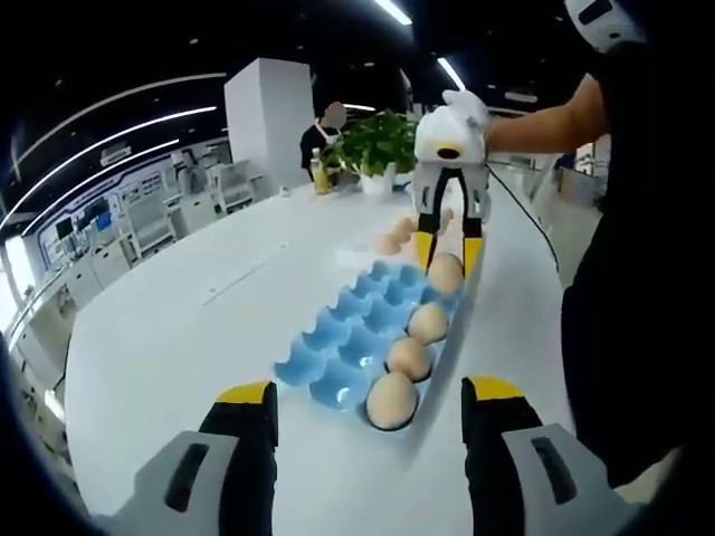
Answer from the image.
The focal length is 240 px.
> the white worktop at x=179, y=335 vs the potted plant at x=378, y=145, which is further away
potted plant
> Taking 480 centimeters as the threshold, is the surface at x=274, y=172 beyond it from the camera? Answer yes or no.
no
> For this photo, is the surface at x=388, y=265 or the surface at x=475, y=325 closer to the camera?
surface at x=475, y=325
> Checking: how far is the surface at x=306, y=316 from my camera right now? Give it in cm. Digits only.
32.5
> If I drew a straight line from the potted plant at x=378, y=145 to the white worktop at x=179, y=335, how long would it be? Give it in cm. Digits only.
78.9
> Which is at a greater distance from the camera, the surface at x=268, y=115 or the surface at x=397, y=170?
surface at x=268, y=115
